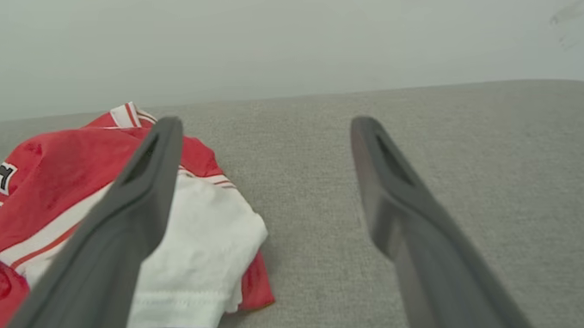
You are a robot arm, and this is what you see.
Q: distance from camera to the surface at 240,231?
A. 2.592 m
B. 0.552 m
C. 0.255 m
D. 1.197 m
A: C. 0.255 m
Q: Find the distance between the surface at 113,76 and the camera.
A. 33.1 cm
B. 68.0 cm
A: B. 68.0 cm
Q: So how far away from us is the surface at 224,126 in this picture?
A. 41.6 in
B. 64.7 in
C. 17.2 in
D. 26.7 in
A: C. 17.2 in
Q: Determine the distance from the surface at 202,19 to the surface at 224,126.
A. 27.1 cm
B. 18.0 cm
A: A. 27.1 cm
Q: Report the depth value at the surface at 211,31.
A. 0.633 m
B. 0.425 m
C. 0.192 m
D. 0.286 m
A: A. 0.633 m
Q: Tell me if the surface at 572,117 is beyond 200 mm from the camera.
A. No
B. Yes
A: B. Yes
